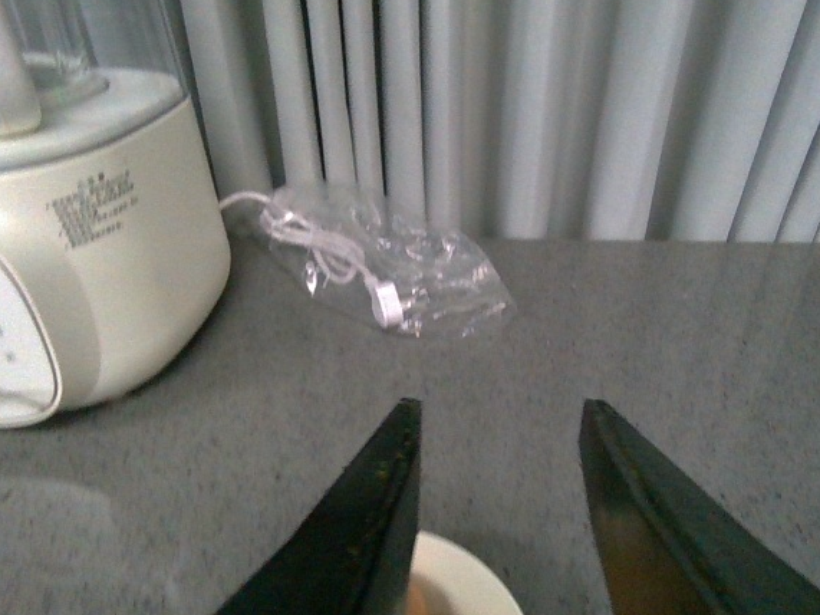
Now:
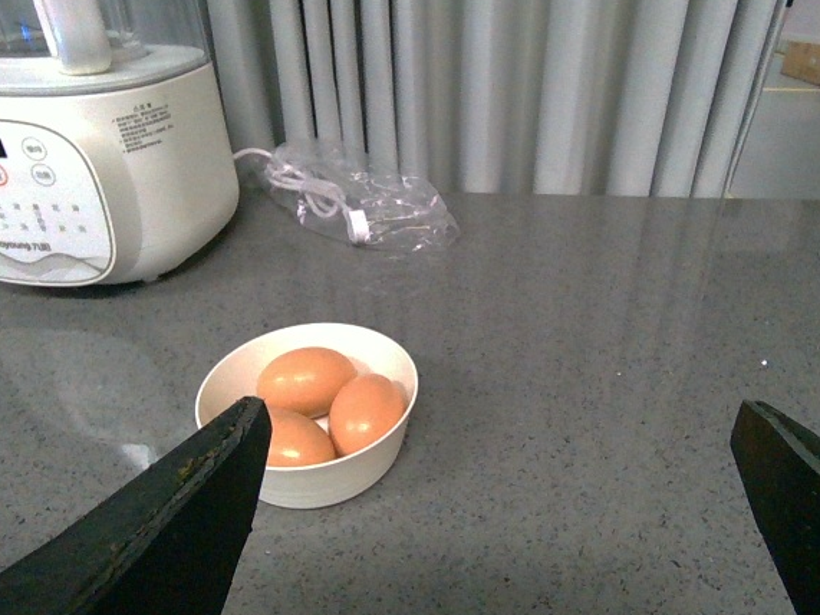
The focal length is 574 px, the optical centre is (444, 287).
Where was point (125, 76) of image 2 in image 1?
[64, 138]
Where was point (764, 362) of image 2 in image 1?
out of view
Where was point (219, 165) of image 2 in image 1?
[204, 239]
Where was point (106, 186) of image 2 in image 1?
[41, 298]
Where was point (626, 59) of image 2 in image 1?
[710, 78]
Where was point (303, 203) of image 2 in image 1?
[313, 265]
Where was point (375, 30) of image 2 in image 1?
[400, 46]
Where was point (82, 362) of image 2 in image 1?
[13, 560]
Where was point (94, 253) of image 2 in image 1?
[30, 385]
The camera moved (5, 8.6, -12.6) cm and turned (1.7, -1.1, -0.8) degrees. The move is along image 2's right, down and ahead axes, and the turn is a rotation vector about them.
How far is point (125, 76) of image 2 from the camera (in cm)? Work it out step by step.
Match in image 1: (64, 138)
Lens distortion: small
With the camera's turn undone = (64, 138) rotated by (-1.7, 1.1, 0.8) degrees = (84, 153)
Disparity in y = 153 - 76 = 77 px
Pixels from centre = 153 - 287 = -134 px
Depth = (focal length × move down - pixels from centre × move ahead) / disparity = (574 × 8.6 - (-134) × (-12.6)) / 77 = (4936.4 - 1688.4) / 77 = 3248 / 77 = 42.2 cm
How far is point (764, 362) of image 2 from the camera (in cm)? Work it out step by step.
Match in image 1: out of view, so can't triangulate
Depth ≈ 41.0 cm
